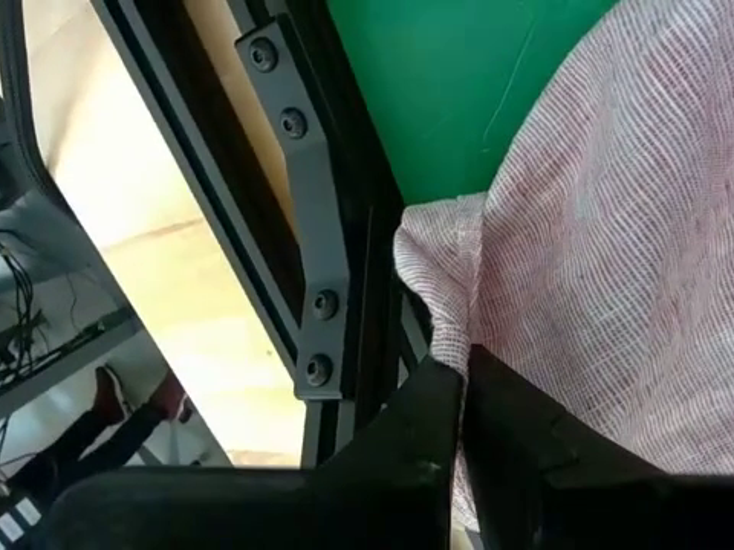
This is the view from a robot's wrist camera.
[request] Let me know the depth of the black frame rail at (308, 229).
[reply] Roughly 15.4 cm
[request] Work out whether pixel (376, 112) or pixel (698, 78) is the more distant one.
[reply] Pixel (376, 112)
[request] Q: distance between the black frame rail at (308, 229) and pixel (376, 112)?
[reply] Roughly 4.5 cm
[request] Which is the closer of the two, pixel (202, 129) or pixel (644, 81)?
[reply] Pixel (644, 81)
[request] How far from pixel (116, 43) is pixel (202, 129)?
[reply] Roughly 4.1 cm
[request] What is the distance between the camera and pixel (363, 155)?
[reply] Roughly 15.8 cm
[request] please estimate depth for pixel (116, 43)
[reply] Roughly 17.7 cm
